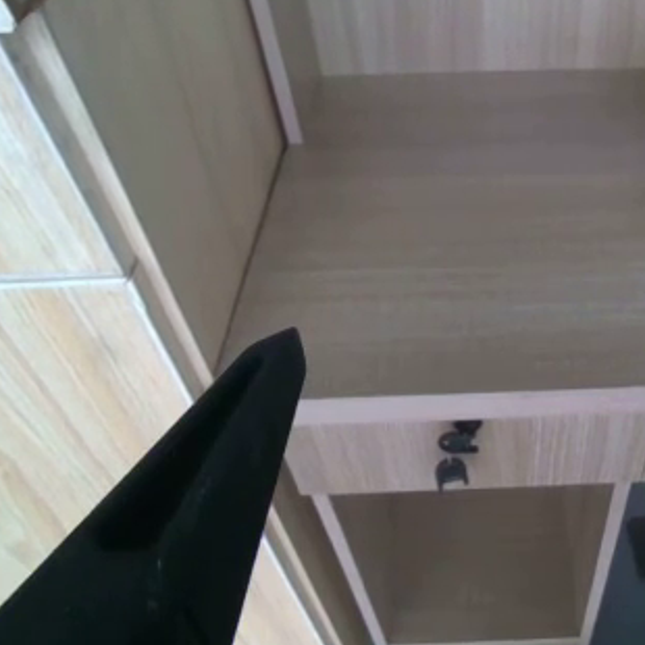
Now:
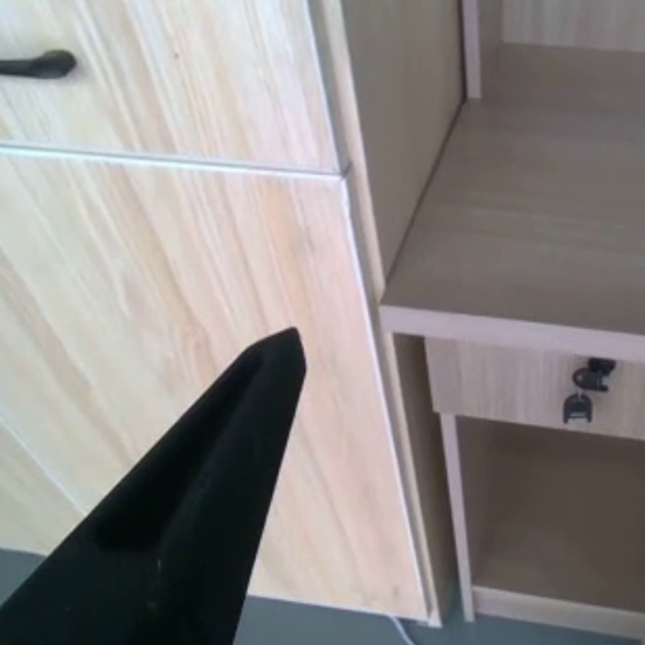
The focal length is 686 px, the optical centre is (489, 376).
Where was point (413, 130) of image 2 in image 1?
[218, 198]
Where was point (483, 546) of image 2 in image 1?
[392, 606]
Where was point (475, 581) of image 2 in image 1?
[391, 641]
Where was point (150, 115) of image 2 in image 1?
out of view
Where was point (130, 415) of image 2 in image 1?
out of view
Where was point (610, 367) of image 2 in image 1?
[476, 427]
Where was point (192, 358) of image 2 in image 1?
[3, 489]
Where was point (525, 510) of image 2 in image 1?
[432, 553]
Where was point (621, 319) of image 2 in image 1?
[478, 377]
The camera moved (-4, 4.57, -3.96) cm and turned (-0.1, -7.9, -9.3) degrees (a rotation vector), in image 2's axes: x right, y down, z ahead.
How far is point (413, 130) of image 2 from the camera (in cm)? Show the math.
Same point in image 1: (218, 198)
Lens distortion: small
With the camera's turn undone = (218, 198) rotated by (0.1, 7.9, 9.3) degrees = (352, 172)
Disparity in x = 352 - 413 = -61 px
Pixels from centre = 352 - 489 = -137 px
Depth = (focal length * move right - pixels from centre * move ahead) / disparity = (686 * (-4) - (-137) * (-3.96)) / (-61) = (-2744 - 542.52) / (-61) = -3286.52 / (-61) = 53.9 cm
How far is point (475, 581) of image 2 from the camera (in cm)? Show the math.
Same point in image 1: (391, 641)
Lens distortion: small
With the camera's turn undone = (391, 641) rotated by (0.1, 7.9, 9.3) degrees = (445, 624)
Disparity in y = 624 - 581 = 43 px
Pixels from centre = 624 - 376 = 248 px
Depth = (focal length * move down - pixels from centre * move ahead) / disparity = (686 * 4.57 - 248 * (-3.96)) / 43 = (3135.02 - (-982.08)) / 43 = 4117.1 / 43 = 95.7 cm
